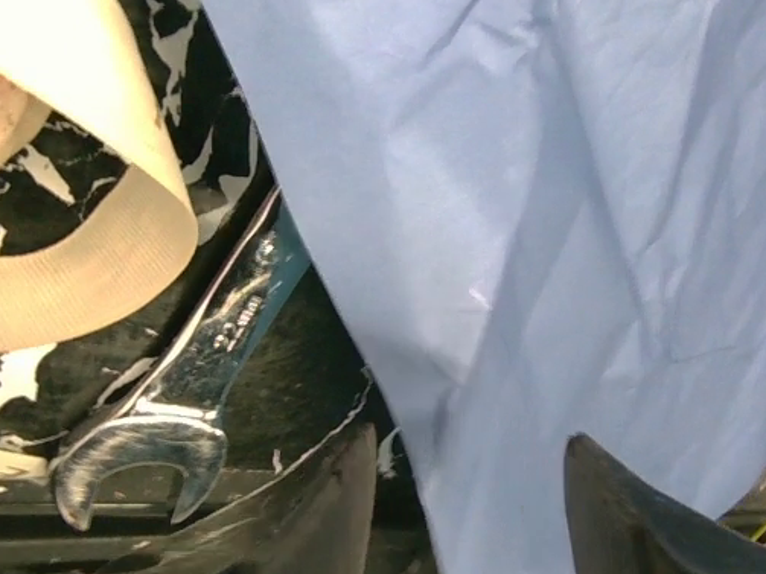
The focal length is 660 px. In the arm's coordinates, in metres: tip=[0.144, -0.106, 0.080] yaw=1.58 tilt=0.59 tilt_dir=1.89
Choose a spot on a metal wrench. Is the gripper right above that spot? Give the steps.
Metal wrench: at (157, 428)
Where the gripper would land: (380, 344)
Error right in the image ≈ -0.059 m
Error up in the image ≈ -0.015 m
Image right, in the arm's axes = (cos(yaw), sin(yaw)) = (cos(1.58), sin(1.58)) = (-0.009, 1.000)
Image up, in the arm's axes = (-sin(yaw), cos(yaw)) = (-1.000, -0.009)
Move = error right × image right + error up × image up = -0.059 × (-0.009, 1.000) + (-0.015) × (-1.000, -0.009) = (0.016, -0.059) m
New position = tip + move = (0.144, -0.106) + (0.016, -0.059) = (0.160, -0.165) m
Distance to move = √(0.016² + (-0.059)²) = 0.061 m
Lined up (within 0.02 m)? 0.061 ≥ 0.02, so no
